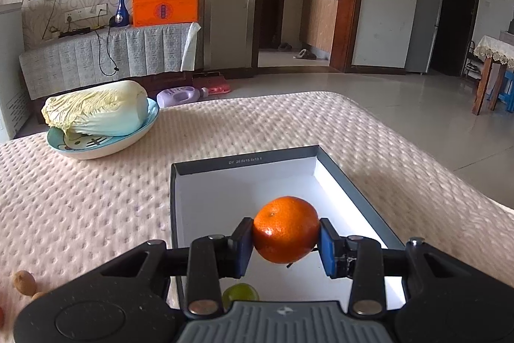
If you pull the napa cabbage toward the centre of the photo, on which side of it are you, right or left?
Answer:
Right.
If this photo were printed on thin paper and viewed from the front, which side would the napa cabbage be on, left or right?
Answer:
Left.
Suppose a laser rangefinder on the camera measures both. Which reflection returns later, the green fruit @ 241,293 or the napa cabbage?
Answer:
The napa cabbage.
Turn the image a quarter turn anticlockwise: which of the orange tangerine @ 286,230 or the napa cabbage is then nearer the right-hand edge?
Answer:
The orange tangerine.
